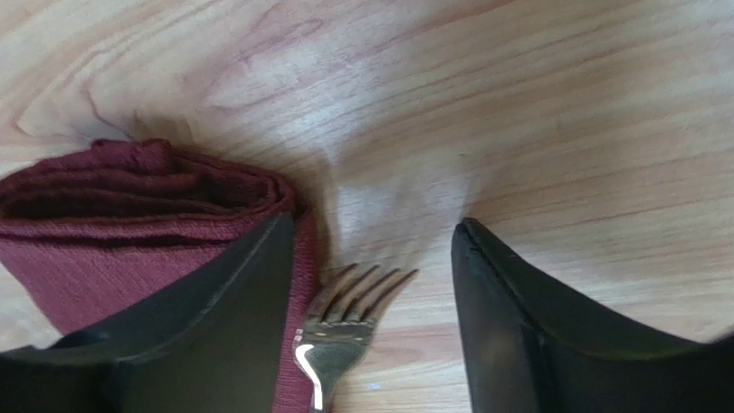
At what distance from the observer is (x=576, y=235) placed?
14.1 centimetres

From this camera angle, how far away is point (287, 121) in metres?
0.156

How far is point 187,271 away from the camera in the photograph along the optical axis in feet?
0.533

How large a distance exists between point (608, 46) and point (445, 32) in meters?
0.035

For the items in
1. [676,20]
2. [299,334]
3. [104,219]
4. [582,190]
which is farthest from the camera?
[299,334]

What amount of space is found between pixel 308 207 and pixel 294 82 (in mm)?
37

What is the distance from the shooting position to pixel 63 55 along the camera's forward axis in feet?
0.575

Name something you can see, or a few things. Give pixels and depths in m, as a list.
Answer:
- fork [339, 321]: 0.178 m

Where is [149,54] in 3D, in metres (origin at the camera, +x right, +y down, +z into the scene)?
(-0.062, -0.043, 0.163)

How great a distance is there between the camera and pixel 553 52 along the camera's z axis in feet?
0.398

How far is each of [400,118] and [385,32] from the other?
2.2cm

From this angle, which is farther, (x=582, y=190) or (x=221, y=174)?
(x=221, y=174)

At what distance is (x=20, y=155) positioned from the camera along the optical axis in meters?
0.208

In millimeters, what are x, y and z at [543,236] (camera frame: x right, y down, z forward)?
(44, 7, 145)

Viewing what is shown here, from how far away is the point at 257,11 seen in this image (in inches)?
5.62

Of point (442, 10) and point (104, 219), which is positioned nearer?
point (442, 10)

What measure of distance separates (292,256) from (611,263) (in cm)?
7.9

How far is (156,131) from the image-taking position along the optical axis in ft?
0.579
